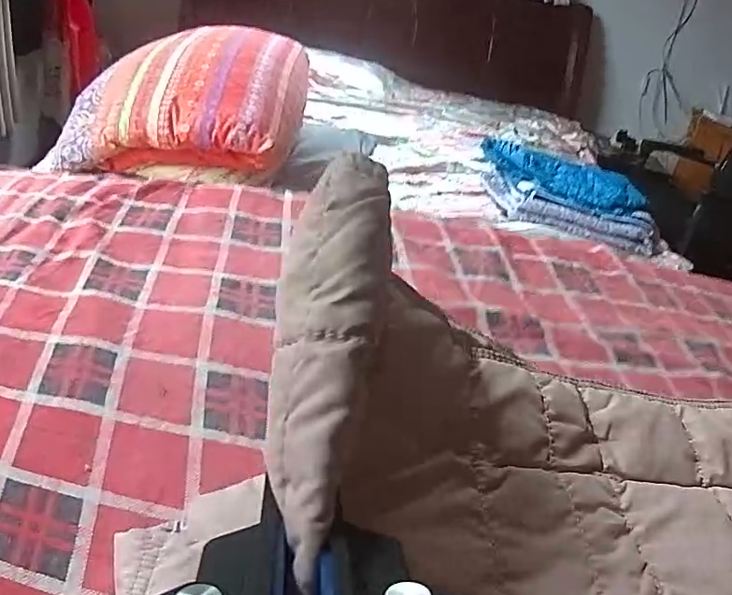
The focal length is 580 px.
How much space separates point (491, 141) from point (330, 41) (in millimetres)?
1120

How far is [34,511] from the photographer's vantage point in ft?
0.714

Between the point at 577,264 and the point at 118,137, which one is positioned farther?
the point at 118,137

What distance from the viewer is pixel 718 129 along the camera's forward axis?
93.43 inches

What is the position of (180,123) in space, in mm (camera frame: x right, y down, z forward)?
(-372, -364, 1103)

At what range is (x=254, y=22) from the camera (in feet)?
7.492

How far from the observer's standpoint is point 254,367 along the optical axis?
33.1 centimetres

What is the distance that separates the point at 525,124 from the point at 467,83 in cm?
40.5

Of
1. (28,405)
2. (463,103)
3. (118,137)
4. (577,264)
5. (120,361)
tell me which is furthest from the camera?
(463,103)

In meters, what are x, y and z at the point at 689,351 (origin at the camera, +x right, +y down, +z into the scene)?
(0.278, 0.041, 0.435)

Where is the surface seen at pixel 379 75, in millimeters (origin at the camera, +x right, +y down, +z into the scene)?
(69, -901, 2213)

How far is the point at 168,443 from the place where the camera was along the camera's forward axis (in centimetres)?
27.1

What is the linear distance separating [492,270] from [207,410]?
0.917 feet

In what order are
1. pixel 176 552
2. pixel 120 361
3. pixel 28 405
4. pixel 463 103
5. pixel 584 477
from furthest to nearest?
pixel 463 103 > pixel 120 361 > pixel 28 405 > pixel 584 477 > pixel 176 552

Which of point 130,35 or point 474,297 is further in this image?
point 130,35

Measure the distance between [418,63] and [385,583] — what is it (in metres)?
2.553

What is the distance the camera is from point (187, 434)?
0.277m

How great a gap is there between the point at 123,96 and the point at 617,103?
233.5 cm

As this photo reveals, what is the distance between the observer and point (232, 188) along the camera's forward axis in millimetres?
538

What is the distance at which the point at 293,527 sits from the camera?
0.311 ft

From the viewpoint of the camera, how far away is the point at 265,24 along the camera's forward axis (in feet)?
7.509

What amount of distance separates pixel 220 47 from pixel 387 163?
566 millimetres
